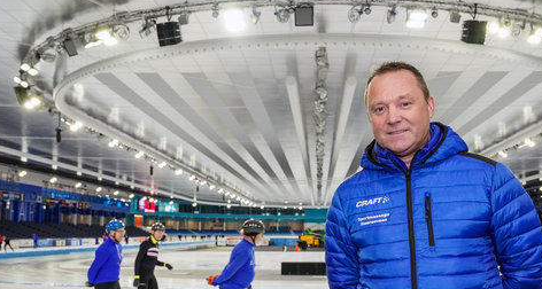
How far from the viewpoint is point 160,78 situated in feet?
48.6

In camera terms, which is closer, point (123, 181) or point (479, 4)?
point (479, 4)

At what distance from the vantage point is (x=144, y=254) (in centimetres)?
815

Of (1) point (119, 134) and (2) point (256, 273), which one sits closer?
(2) point (256, 273)

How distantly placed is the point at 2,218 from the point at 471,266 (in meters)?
50.2

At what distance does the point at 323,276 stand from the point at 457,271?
15188 mm

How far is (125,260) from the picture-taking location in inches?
1027

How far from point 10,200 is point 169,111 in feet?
103

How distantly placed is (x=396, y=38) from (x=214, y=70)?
16.4 feet

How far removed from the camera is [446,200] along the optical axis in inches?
73.4

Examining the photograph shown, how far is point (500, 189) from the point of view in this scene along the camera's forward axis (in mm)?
1853

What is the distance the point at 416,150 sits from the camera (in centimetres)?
199

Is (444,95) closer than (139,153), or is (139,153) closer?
(444,95)

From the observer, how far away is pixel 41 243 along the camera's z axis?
34.1m

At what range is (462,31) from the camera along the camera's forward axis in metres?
10.1

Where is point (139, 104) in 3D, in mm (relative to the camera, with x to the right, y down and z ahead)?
(-4288, -1293, 18127)

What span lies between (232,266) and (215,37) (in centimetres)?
696

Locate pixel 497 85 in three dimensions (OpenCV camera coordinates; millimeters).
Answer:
(6293, -1643, 14942)

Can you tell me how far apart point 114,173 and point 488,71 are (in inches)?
1315

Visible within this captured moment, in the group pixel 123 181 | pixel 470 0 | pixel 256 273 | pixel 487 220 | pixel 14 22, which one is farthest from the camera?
pixel 123 181

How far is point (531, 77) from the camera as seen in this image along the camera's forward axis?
1433cm

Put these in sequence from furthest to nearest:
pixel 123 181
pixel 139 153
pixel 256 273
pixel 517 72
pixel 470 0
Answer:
pixel 123 181, pixel 139 153, pixel 256 273, pixel 517 72, pixel 470 0

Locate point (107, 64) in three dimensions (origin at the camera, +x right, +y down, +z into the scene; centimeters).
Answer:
(-376, -184, 1282)
